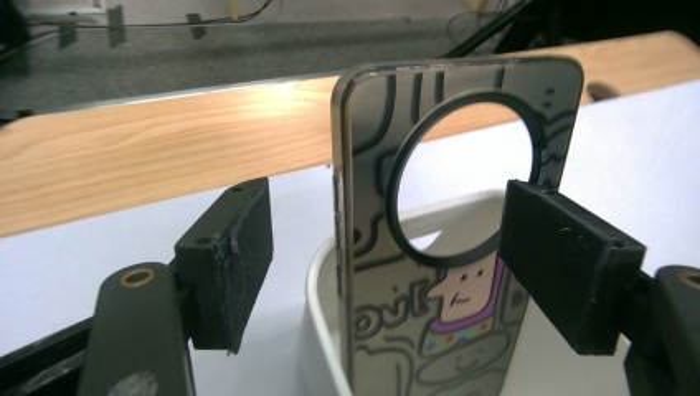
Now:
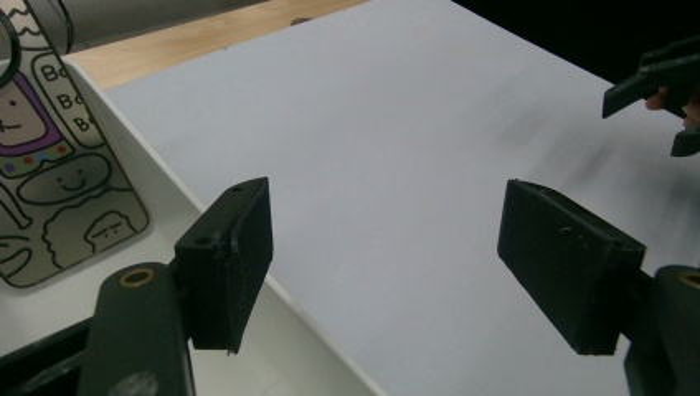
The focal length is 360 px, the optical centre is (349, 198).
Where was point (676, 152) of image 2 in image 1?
out of view
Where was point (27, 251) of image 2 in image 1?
out of view
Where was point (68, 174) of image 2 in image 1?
[470, 353]
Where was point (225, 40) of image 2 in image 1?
hidden
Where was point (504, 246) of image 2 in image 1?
on the gripper
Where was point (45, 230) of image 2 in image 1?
out of view
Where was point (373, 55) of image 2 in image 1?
out of view
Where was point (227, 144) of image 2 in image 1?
hidden
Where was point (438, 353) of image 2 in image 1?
out of view
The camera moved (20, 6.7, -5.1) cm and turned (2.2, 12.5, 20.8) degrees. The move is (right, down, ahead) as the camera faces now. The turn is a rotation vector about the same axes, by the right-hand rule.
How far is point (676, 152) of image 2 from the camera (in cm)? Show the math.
In image 1: out of view, so can't triangulate
Depth ≈ 26.6 cm
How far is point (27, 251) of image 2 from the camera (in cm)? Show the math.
In image 1: out of view, so can't triangulate
Depth ≈ 20.0 cm
